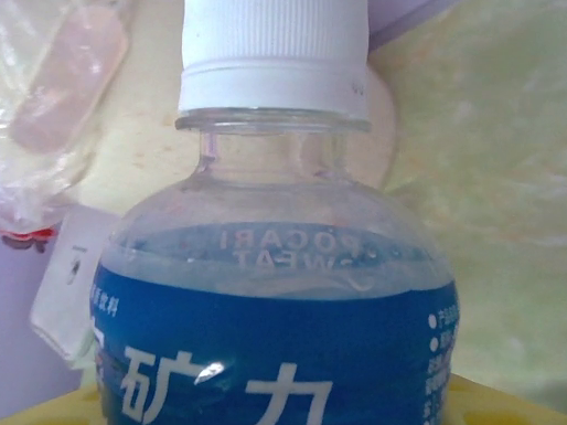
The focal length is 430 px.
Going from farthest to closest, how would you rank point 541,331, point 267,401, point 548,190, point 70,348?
point 70,348, point 548,190, point 541,331, point 267,401

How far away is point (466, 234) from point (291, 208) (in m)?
0.282

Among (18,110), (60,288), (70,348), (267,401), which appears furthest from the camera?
(60,288)

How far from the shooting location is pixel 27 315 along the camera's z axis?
2.306 feet

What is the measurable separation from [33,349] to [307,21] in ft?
2.640

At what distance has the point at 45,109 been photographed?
0.215m

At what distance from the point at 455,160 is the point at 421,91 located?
0.270ft

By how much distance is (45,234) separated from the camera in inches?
29.76

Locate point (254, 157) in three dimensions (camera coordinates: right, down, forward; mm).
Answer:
(-5, -9, 72)

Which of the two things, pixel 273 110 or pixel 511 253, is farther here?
pixel 511 253

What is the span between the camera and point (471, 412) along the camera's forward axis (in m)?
0.070

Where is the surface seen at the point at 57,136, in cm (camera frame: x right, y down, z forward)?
(-12.3, -4.2, 22.9)

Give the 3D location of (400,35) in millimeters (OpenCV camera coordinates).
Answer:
(116, -174, 432)

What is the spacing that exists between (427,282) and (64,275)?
0.664 m

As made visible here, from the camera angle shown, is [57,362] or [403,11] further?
[57,362]

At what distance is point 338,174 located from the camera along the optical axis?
0.075m

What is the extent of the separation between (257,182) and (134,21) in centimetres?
18.1

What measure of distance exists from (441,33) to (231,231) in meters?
0.401

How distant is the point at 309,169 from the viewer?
72mm

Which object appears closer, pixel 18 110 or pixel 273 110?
pixel 273 110

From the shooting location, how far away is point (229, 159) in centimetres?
7.3

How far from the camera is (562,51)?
0.313m

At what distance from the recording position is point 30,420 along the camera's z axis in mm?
68
